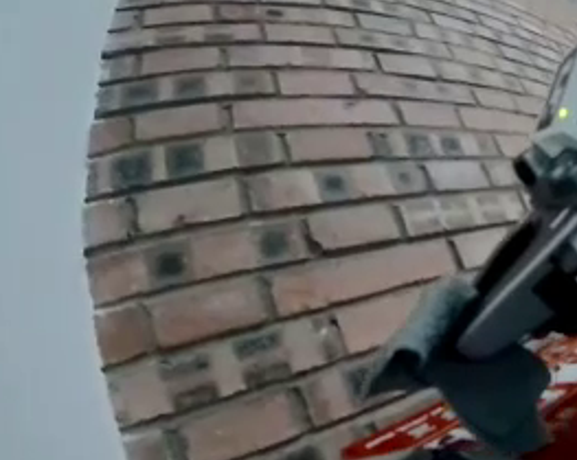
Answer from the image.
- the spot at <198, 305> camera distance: 13.7 in
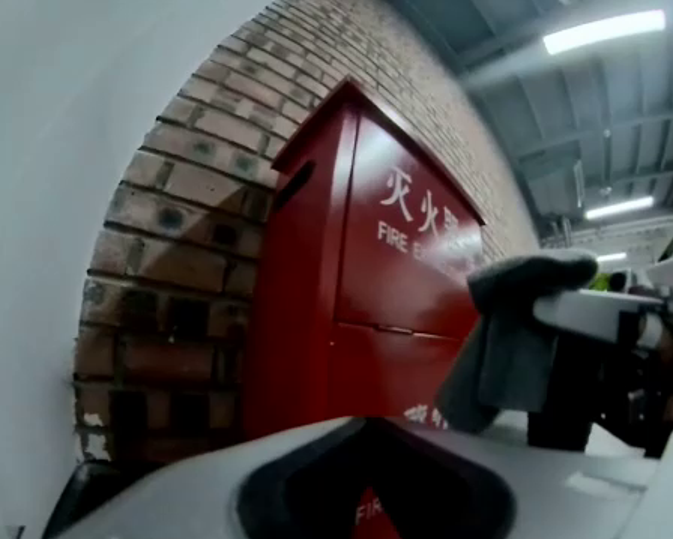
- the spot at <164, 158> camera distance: 11.0 in
